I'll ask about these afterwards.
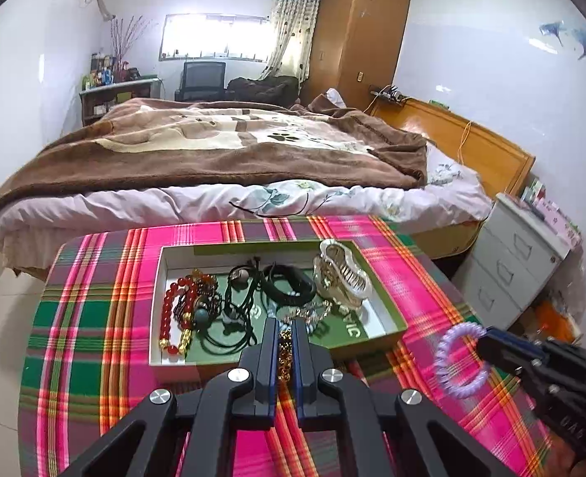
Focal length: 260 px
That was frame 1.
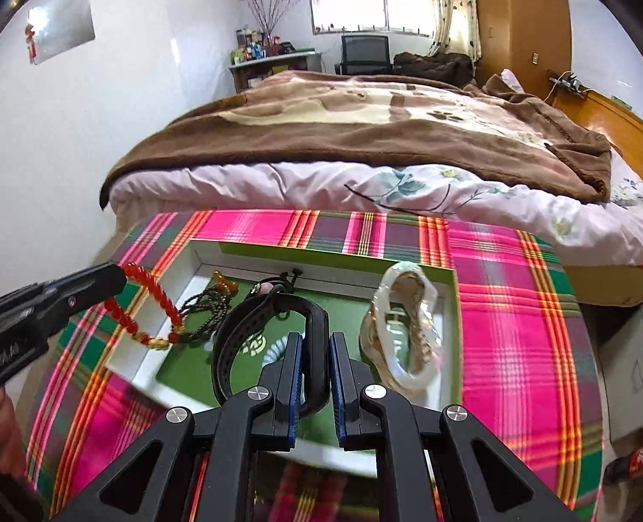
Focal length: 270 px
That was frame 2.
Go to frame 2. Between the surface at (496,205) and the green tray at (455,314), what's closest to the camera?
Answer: The green tray at (455,314).
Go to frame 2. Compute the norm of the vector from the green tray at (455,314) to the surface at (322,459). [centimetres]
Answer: Around 12.8cm.
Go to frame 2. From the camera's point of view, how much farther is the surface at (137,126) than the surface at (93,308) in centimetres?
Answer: Around 88.7cm.
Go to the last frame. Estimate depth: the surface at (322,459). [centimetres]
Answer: Around 12.8cm.
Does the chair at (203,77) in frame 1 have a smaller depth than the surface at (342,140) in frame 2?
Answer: Nope.
